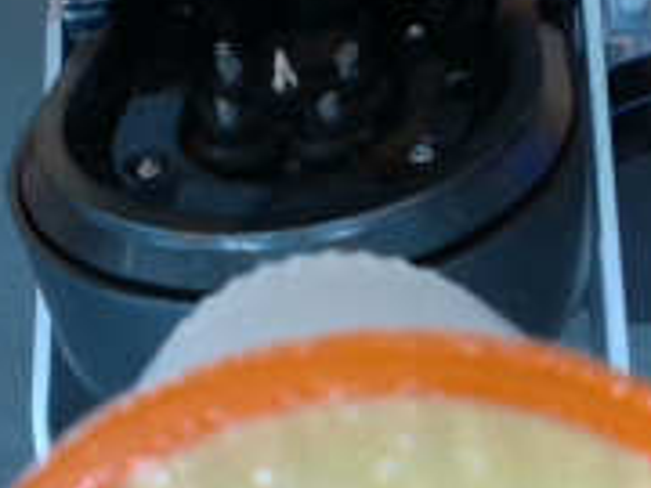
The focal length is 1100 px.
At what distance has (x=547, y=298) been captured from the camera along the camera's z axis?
0.191m

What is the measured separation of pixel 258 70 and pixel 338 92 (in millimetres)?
20

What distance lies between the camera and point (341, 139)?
0.193 m

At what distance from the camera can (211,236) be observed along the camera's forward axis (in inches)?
6.56

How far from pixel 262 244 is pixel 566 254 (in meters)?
0.056

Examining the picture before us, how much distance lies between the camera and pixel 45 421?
0.223 meters

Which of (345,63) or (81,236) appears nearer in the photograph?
(81,236)

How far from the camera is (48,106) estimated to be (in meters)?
0.206

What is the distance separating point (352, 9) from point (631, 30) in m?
0.096

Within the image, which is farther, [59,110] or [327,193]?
[59,110]

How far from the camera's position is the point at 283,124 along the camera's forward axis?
0.652 ft

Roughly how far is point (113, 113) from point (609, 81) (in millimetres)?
131

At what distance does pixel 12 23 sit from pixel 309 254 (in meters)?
0.474

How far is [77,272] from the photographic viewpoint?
18.0 centimetres

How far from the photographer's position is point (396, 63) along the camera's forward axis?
0.217 metres

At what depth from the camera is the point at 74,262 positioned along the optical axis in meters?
0.182

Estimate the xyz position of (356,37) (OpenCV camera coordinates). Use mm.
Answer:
(6, -41, 218)

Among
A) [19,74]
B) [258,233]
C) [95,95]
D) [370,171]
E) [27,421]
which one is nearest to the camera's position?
[258,233]

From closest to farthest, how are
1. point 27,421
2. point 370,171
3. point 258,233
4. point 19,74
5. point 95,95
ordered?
point 258,233, point 370,171, point 95,95, point 27,421, point 19,74

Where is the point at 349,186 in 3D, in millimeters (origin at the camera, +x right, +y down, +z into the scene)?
(4, -10, 185)

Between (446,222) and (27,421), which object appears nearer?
(446,222)

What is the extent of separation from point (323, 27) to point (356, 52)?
18mm

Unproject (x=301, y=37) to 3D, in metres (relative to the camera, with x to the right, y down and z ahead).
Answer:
(-0.005, -0.041, 0.217)
